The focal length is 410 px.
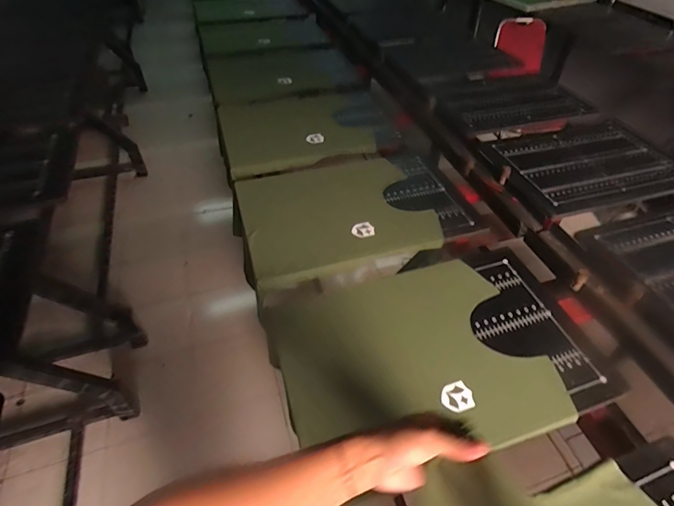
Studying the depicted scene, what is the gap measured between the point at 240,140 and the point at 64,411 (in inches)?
41.90

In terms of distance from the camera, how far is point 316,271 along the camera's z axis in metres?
0.934

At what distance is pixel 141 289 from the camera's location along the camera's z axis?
1842 millimetres

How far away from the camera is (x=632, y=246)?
0.950 metres

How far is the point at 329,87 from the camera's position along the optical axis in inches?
60.40

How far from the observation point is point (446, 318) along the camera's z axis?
996mm

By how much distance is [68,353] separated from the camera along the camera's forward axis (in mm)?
1545

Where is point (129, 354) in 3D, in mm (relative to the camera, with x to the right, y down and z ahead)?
(-778, 384, 1596)

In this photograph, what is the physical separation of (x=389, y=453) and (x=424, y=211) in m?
0.746

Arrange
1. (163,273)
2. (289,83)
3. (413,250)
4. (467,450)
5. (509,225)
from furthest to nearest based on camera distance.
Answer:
(163,273) → (289,83) → (509,225) → (413,250) → (467,450)

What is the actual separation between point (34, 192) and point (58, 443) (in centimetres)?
81.5

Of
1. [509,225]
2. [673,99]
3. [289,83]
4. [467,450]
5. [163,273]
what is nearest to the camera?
[467,450]

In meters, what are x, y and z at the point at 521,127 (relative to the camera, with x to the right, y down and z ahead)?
(0.648, -0.442, 1.370)

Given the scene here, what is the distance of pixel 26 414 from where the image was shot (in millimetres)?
1397

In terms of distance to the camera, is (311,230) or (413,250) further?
(311,230)

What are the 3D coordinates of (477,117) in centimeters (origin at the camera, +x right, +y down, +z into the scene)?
(50.5, -48.5, 140.5)

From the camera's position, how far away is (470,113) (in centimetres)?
141.9

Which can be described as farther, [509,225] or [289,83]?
[289,83]

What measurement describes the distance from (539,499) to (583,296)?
18.28 inches

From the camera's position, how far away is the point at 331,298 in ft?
3.103

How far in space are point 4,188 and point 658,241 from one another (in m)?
1.668

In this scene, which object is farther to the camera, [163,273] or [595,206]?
[163,273]

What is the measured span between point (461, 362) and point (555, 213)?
1.560ft
